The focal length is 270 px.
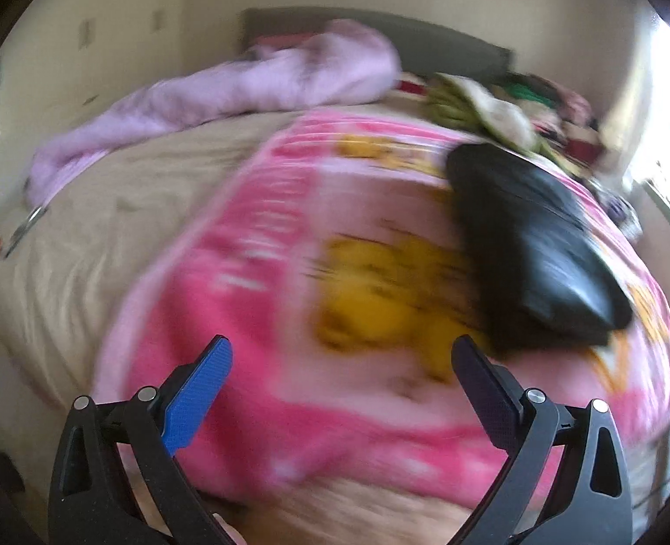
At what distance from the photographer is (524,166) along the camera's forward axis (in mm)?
285

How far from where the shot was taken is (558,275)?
180 millimetres

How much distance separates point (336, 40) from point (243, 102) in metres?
0.49

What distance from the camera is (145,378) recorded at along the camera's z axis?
162 millimetres

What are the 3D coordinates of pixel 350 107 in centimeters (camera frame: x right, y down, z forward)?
(5.4, -58.8, 83.5)

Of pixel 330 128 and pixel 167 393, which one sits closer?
pixel 167 393

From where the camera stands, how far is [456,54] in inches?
52.86

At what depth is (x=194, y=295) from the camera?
0.668 feet

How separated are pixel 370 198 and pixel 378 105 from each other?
82.4 centimetres

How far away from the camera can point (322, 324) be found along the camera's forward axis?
214 millimetres

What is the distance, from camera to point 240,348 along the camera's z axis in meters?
0.18

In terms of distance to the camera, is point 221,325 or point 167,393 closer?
point 167,393

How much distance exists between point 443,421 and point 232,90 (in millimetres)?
834

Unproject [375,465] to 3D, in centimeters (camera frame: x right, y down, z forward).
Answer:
(2.7, 13.3, 14.9)

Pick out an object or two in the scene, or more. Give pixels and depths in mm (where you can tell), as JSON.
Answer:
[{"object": "lilac duvet", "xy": [235, 90], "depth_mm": 593}, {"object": "grey headboard", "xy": [445, 34]}, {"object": "fluffy beige rug", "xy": [353, 511]}, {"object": "folded black leather garment", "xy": [533, 253], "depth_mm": 194}, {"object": "pink cartoon blanket", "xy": [271, 266], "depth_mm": 249}]

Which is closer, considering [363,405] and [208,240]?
[363,405]

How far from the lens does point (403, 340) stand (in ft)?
0.70

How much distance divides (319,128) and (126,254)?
0.47 meters
